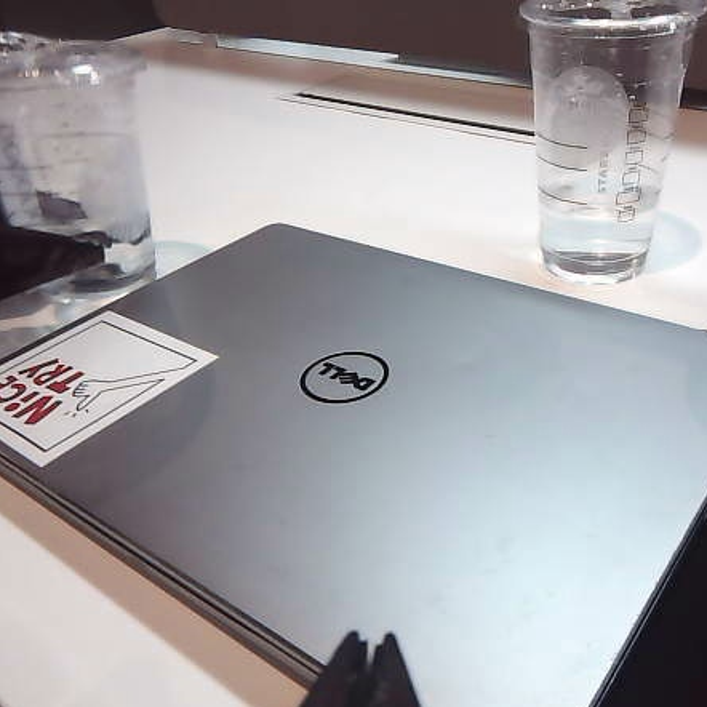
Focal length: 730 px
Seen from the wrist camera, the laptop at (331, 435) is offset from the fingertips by 39 mm left.
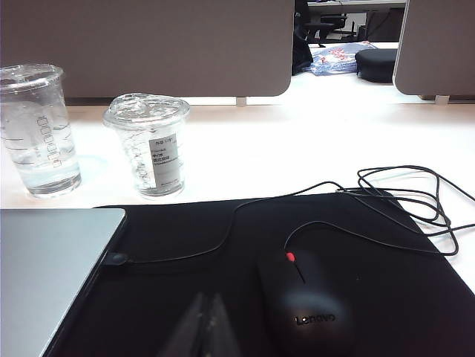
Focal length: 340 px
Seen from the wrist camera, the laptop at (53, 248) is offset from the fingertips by 164 mm left.
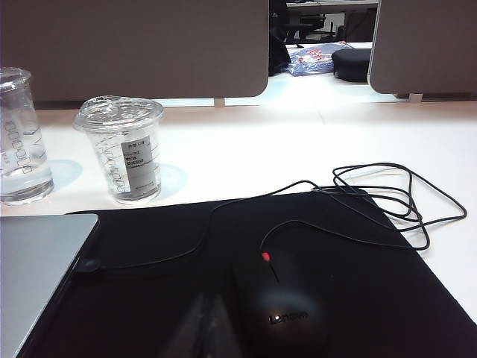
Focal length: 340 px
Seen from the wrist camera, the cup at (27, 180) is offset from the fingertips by 252 mm left.
